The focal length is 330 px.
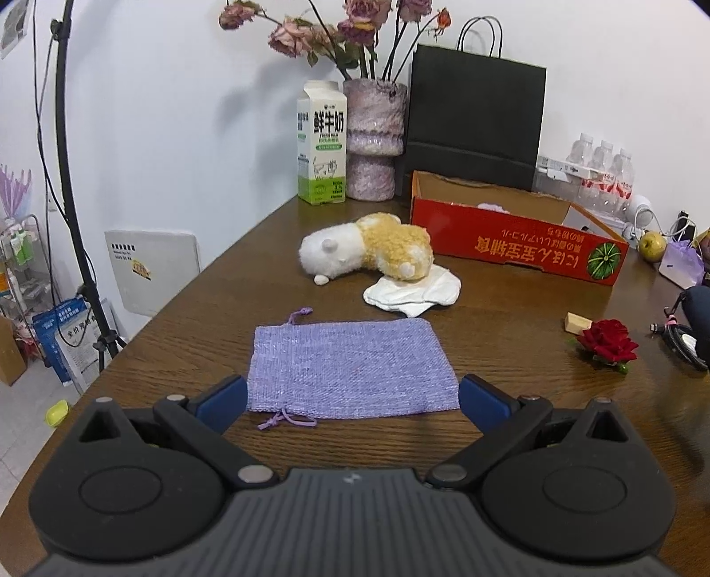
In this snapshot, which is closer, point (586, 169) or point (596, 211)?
point (586, 169)

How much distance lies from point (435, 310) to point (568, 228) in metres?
0.231

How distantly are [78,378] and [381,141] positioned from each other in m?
1.295

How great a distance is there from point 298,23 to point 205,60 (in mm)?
387

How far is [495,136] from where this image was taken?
520 mm

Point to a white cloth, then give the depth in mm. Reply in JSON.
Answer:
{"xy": [413, 293], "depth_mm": 301}

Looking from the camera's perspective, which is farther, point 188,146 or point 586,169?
point 188,146

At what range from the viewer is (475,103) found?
19.69 inches

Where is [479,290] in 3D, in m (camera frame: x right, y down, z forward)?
(0.135, -0.005, 0.338)

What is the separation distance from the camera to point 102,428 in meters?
0.070

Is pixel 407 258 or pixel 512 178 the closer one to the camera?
pixel 407 258

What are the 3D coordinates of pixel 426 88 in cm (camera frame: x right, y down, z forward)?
(13.3, -37.6, 50.6)

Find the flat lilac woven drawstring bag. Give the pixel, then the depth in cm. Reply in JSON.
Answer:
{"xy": [350, 366], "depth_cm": 22.7}

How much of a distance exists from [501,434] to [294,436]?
136 millimetres

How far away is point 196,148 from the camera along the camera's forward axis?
0.732 meters

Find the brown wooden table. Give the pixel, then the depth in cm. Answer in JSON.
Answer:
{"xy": [511, 319], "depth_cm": 29.5}

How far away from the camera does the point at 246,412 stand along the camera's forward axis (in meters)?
0.190

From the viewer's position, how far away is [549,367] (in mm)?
234

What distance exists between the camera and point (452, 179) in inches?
22.31

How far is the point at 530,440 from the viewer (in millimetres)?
74
